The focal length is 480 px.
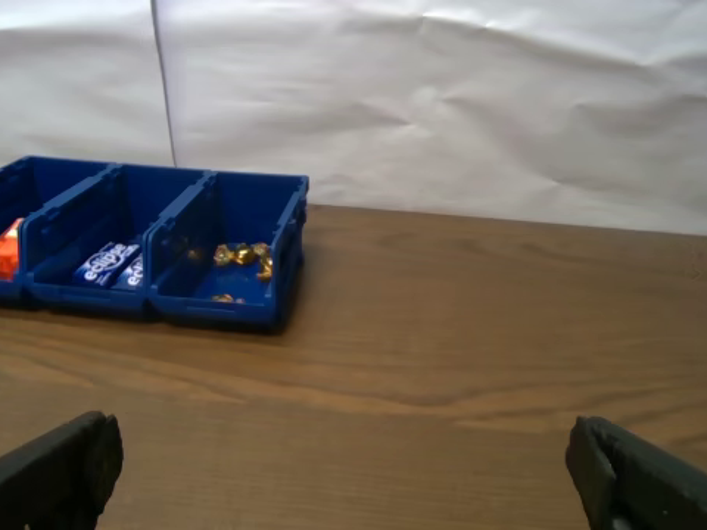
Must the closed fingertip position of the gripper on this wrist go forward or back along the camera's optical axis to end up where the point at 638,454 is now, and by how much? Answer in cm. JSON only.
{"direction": "back", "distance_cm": 2.0}

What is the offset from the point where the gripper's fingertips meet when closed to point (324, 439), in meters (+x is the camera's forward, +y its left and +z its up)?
(0.203, 0.018, -0.078)

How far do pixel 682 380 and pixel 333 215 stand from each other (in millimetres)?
389

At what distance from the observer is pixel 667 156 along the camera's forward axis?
1.833 ft

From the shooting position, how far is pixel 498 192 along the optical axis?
1.936ft

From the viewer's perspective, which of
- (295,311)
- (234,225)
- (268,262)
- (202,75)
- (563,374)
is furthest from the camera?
(202,75)

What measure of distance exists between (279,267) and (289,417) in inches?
4.45

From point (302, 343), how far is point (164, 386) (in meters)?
0.106

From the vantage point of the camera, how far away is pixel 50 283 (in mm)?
385

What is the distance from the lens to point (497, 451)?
30.2 cm

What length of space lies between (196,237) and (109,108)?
273 mm

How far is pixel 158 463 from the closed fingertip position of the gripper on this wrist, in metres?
0.230

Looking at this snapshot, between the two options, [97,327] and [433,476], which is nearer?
[433,476]

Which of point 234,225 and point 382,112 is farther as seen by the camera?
point 382,112

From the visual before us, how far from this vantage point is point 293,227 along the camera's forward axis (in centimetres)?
40.7

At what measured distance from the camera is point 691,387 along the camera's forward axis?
1.192 feet

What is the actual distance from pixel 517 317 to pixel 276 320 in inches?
8.40

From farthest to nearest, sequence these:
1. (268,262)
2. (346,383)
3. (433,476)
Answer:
1. (268,262)
2. (346,383)
3. (433,476)

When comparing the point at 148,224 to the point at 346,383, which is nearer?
the point at 346,383

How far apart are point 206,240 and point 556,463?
33.9 cm

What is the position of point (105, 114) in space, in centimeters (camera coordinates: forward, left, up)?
(58.5, 30.3, 18.4)

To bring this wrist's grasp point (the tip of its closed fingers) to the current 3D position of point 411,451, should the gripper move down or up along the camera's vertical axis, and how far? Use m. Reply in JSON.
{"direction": "down", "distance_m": 0.084}

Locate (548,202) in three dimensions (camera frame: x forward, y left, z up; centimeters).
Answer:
(59.3, -23.9, 7.7)

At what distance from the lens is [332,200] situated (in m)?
0.614

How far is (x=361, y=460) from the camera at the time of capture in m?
0.290

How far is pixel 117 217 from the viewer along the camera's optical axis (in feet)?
1.557

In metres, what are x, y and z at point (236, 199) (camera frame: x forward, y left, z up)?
(0.485, 0.118, 0.066)
